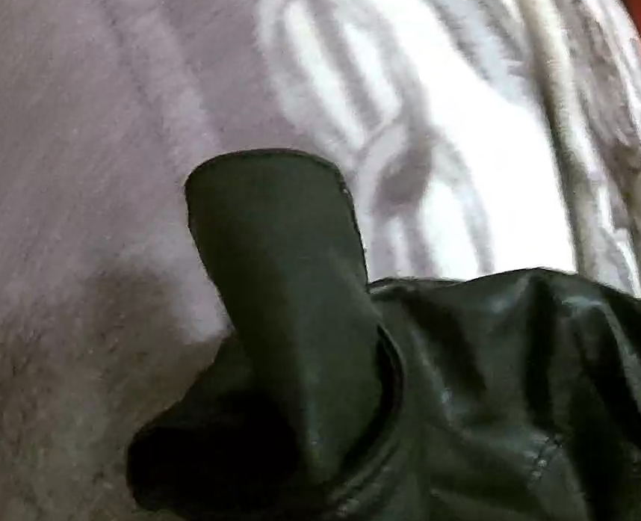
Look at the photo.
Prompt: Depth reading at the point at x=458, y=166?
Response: Estimated at 24.0 cm.

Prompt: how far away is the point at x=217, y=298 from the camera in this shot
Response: 15.1 cm from the camera.

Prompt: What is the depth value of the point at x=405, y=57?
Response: Roughly 22.9 cm from the viewpoint.

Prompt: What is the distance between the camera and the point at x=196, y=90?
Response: The point at x=196, y=90 sits about 16.0 cm away.

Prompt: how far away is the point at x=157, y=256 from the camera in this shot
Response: Maybe 14.3 cm.

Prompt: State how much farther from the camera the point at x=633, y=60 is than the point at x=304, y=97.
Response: By about 55.3 cm.

